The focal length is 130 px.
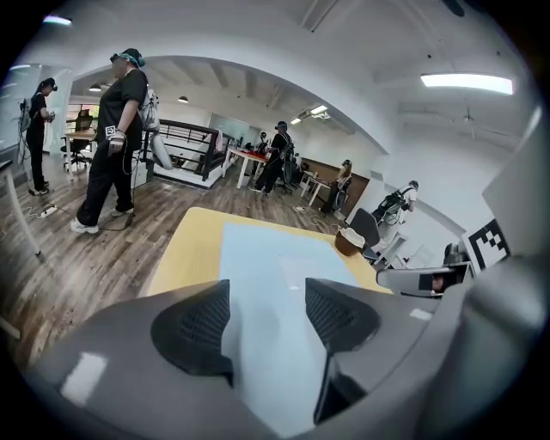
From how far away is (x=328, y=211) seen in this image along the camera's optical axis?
3.709m

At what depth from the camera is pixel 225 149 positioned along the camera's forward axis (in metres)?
3.264

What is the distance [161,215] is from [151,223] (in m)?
0.169

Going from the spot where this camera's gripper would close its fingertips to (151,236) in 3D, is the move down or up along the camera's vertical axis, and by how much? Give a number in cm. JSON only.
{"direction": "down", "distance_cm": 12.2}

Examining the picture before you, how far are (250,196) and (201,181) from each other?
1.006 m

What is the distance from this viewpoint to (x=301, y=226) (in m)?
2.346

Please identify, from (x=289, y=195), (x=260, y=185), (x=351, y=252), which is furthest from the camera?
(x=289, y=195)

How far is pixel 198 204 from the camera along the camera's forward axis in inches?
67.23

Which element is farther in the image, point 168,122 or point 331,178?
point 331,178

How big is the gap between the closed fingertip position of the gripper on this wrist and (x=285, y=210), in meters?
2.673

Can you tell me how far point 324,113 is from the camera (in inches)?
135.33

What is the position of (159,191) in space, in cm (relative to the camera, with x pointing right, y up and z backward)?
(-169.1, 40.8, -157.6)

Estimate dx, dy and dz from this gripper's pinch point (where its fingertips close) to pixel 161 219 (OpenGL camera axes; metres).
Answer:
(-1.232, 0.039, -1.074)

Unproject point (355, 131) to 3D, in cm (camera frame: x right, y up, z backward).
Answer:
(310.8, 322.2, -381.6)

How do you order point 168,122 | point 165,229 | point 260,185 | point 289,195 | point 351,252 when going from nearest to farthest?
point 351,252 → point 165,229 → point 168,122 → point 260,185 → point 289,195

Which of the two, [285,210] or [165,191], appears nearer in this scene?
[165,191]

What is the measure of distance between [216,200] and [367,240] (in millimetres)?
2111

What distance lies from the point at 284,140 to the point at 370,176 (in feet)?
9.148

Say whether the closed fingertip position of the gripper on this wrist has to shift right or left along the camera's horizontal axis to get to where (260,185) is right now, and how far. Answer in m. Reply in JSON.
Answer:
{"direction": "left", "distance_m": 0.267}

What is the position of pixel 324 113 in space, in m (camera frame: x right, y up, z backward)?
(1.767, 3.518, -3.496)

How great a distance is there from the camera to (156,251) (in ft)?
2.888

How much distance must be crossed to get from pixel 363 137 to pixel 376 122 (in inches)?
74.93

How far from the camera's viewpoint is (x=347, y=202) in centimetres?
387.1

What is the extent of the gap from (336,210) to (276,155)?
104.64 inches

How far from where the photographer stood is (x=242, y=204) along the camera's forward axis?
2.231 meters

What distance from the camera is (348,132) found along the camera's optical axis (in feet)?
13.312

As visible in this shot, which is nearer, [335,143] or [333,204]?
[333,204]
